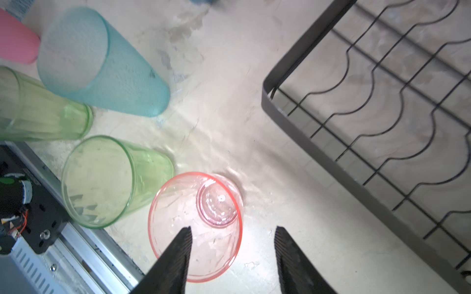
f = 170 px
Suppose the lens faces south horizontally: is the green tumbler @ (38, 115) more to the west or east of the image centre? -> east
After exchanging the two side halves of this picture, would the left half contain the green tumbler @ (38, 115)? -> no
